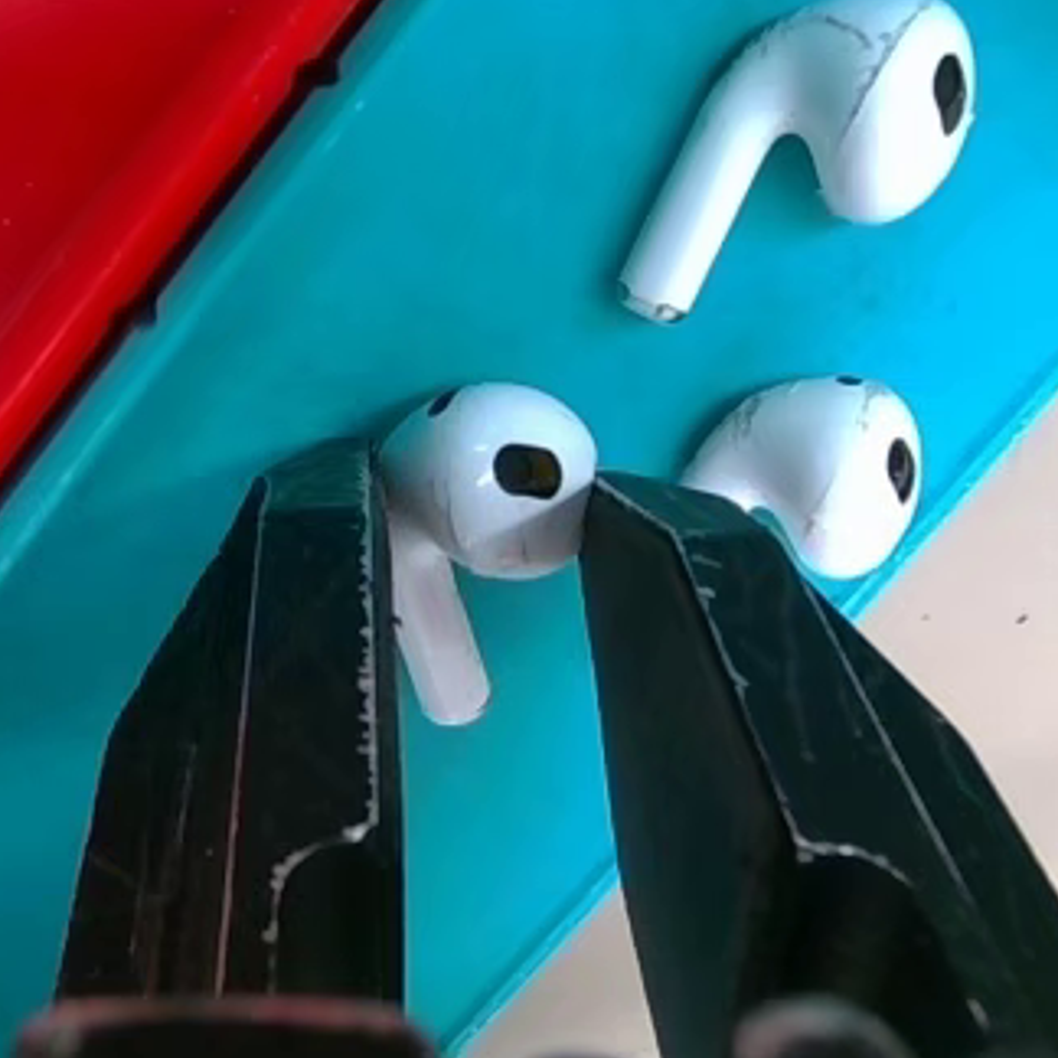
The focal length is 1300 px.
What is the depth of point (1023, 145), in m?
0.108
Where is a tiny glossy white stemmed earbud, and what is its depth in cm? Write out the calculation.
Location: (817, 455)
Edges: (742, 405), (908, 520)
Size in pixels = sqrt((908 - 742)^2 + (520 - 405)^2) = 202 px
Physical size: about 1.6 cm
Depth = focal length * physical size / size in pixels = 1300 * 1.6 / 202 = 10.3 cm
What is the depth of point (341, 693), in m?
0.067
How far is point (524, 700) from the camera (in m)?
0.114
